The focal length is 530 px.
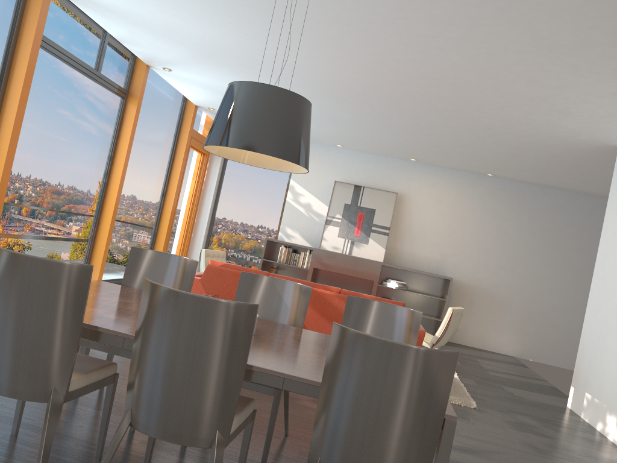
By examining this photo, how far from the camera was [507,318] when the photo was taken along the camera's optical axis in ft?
31.9

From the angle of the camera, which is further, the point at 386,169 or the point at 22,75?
the point at 386,169

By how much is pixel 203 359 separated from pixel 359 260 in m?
7.60

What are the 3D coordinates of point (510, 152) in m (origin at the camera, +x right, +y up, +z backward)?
(2.94, 1.09, -7.81)

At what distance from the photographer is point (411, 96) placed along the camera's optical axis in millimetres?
6216

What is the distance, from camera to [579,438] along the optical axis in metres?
4.92

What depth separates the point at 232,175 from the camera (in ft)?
34.9

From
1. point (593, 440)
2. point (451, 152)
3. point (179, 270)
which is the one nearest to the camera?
point (179, 270)

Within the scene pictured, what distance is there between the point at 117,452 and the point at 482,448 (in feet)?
8.83

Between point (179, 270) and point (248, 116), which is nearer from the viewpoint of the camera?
point (248, 116)

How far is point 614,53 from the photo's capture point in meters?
4.09

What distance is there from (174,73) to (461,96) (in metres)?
3.95

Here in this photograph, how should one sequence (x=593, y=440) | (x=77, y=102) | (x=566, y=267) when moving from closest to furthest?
(x=593, y=440), (x=77, y=102), (x=566, y=267)

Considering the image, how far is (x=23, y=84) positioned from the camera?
16.7 ft

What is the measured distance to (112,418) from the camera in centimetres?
311

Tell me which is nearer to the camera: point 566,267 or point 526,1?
point 526,1

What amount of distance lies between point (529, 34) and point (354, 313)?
256 cm

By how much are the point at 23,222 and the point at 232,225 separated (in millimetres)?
5045

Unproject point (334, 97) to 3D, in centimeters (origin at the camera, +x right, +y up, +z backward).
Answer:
(33, 168, -696)

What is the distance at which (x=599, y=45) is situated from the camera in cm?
402

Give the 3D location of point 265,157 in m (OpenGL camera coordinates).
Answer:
(-0.25, 0.40, -3.07)

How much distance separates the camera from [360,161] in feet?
33.6

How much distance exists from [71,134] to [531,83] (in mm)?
5059
